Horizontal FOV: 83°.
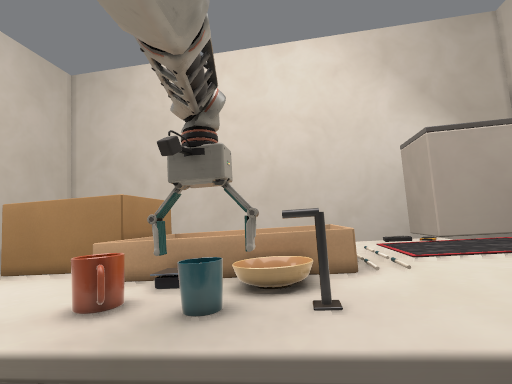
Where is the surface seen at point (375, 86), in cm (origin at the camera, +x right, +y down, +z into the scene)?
(109.8, -96.9, 267.2)

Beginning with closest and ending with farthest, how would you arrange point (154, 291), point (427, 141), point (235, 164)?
point (154, 291) < point (427, 141) < point (235, 164)

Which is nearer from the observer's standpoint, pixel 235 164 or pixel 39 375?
pixel 39 375

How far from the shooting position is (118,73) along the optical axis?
3.092 metres

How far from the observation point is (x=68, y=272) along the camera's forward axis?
1.038 metres

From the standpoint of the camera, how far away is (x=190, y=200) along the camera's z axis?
9.320 feet

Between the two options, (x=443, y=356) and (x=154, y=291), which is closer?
(x=443, y=356)

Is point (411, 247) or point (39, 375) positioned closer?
point (39, 375)

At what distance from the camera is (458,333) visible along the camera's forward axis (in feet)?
1.083

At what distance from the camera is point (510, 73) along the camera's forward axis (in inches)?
96.93

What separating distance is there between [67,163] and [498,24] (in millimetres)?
4286

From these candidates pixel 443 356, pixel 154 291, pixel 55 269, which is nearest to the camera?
pixel 443 356

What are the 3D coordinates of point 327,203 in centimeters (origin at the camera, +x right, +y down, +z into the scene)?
(64.9, 10.4, 264.1)

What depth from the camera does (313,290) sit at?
0.570 metres

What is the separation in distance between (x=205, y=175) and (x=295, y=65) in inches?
104.91

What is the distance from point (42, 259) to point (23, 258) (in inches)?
3.14

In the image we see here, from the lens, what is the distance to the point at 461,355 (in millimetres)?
288

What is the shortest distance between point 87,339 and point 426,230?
1.740 m

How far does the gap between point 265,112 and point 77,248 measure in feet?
7.032

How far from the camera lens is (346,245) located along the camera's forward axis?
0.718 meters

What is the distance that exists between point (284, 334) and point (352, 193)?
2.410 meters

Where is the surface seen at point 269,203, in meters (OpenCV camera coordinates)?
(0.126, 0.108, 2.721)

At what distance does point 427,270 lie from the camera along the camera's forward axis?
2.261 ft
